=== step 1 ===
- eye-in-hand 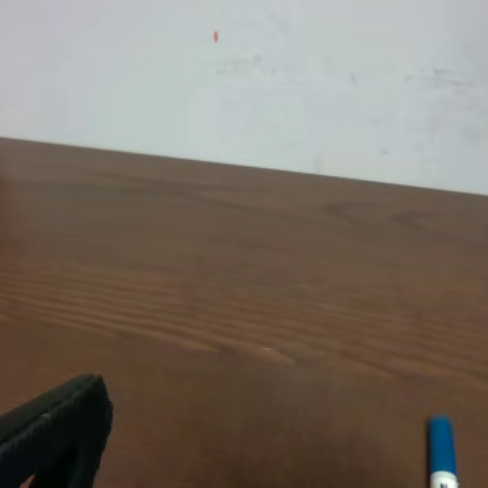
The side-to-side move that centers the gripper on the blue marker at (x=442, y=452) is 8.0 centimetres right.
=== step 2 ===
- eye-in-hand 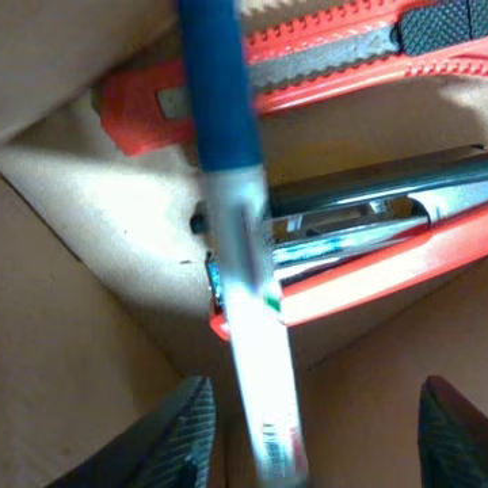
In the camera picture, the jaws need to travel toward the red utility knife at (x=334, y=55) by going up.
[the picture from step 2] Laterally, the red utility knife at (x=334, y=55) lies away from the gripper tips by 0.8 centimetres right.
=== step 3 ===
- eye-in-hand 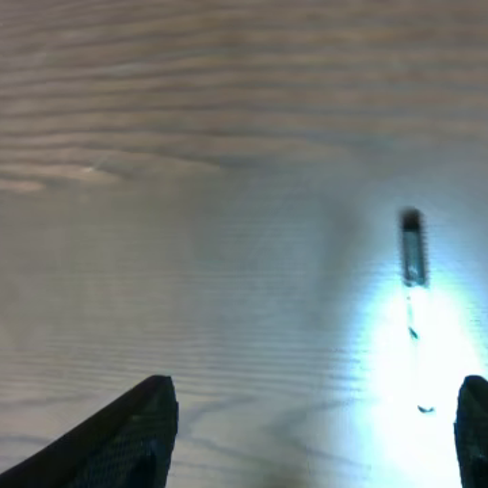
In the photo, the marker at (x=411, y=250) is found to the right of the gripper.
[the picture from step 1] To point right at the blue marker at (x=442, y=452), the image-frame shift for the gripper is down.
